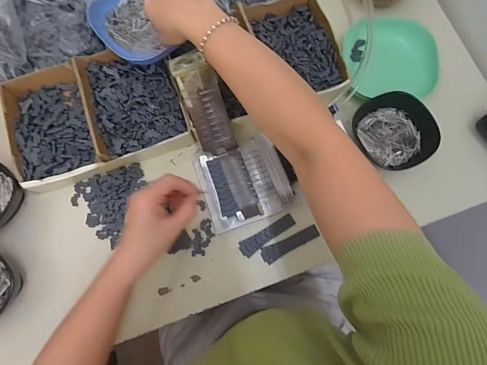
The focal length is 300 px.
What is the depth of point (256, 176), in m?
0.413
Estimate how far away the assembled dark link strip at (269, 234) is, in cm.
42.7
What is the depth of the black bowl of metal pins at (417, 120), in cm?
42.6
